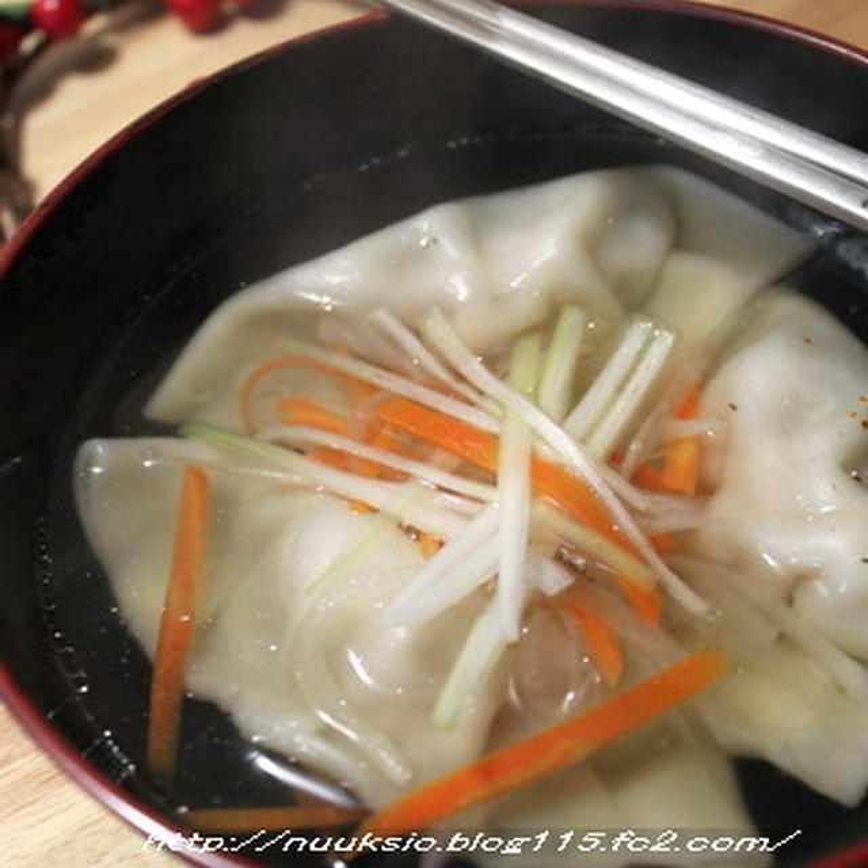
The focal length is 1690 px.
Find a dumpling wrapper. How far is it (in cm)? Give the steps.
Pixel: (494, 270)
Edge pixels: (158, 389), (803, 238)
Size in the image = √((803 − 158)² + (389 − 238)²) = 662 px
Physical size ≈ 8.8 cm
Distance = focal length × physical size ÷ size in the image = 1690 × 8.8 ÷ 662 = 22.5 cm
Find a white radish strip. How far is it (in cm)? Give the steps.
Pixel: (562, 449)
Edge pixels: (429, 313), (711, 615)
Size in the image = √((711 − 429)² + (615 − 313)²) = 413 px
Physical size ≈ 4.8 cm
Distance = focal length × physical size ÷ size in the image = 1690 × 4.8 ÷ 413 = 19.6 cm
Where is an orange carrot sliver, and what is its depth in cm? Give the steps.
Pixel: (552, 746)
Edge pixels: (362, 830), (726, 662)
Size in the image = √((726 − 362)² + (830 − 662)²) = 401 px
Physical size ≈ 4.3 cm
Distance = focal length × physical size ÷ size in the image = 1690 × 4.3 ÷ 401 = 18.1 cm
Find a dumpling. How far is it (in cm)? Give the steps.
Pixel: (285, 617)
Edge pixels: (86, 442), (460, 764)
Size in the image = √((460 − 86)² + (764 − 442)²) = 494 px
Physical size ≈ 5.6 cm
Distance = focal length × physical size ÷ size in the image = 1690 × 5.6 ÷ 494 = 19.2 cm
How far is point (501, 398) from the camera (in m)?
0.201
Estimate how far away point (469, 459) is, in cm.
19.8
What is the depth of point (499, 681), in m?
0.184
